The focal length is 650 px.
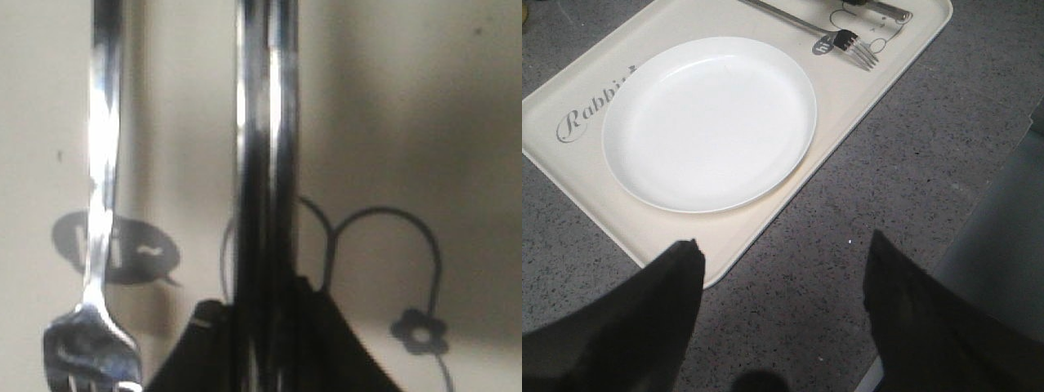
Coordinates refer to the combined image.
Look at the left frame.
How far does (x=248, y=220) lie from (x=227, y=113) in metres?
0.03

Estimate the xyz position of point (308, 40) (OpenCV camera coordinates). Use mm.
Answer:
(9, -31, 128)

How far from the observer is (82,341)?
0.15m

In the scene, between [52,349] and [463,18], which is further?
[52,349]

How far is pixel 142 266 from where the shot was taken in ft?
0.50

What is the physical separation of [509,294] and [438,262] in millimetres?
15

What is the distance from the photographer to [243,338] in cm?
11.8

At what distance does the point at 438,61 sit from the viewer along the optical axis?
0.405 ft

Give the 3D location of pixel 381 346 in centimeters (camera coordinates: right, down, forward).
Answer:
(2.6, 3.3, 14.5)

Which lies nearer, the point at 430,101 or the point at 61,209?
the point at 430,101

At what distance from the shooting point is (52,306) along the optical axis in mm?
164

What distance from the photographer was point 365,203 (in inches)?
5.34

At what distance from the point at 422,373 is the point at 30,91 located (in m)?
0.11

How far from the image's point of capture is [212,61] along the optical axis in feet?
0.44

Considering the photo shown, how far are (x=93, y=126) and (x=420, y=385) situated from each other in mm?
92

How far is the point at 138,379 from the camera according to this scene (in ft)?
0.49

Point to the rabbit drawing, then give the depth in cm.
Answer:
(392, 306), 14.1 cm
